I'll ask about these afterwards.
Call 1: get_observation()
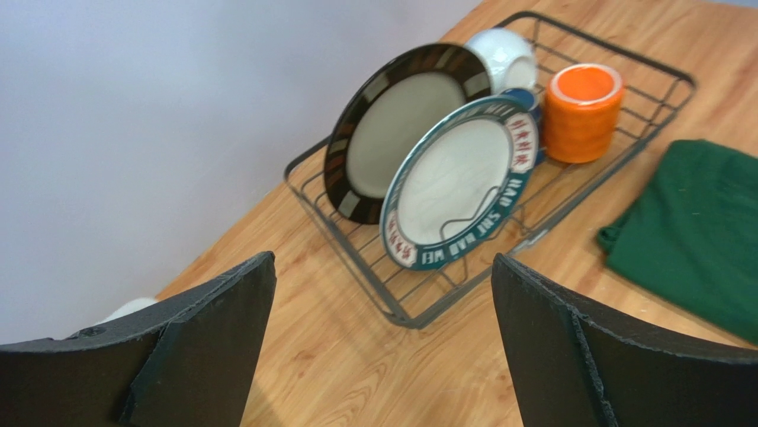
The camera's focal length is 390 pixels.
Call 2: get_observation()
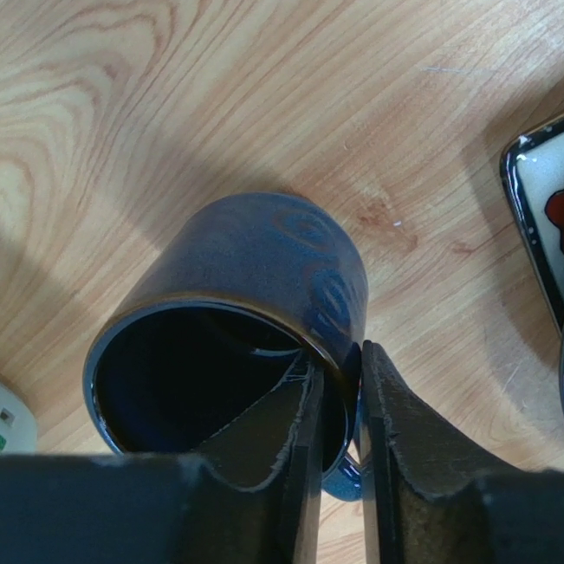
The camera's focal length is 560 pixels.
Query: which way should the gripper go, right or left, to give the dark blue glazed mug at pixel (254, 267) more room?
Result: right
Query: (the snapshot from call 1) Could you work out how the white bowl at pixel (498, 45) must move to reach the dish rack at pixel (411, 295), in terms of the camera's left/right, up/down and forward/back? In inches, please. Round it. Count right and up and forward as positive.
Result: -4, -12, -1
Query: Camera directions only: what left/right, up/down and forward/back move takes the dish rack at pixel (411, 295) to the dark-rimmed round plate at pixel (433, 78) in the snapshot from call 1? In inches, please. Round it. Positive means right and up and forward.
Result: +1, +9, -3
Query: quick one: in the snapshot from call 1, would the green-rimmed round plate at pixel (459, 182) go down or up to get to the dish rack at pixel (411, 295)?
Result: down
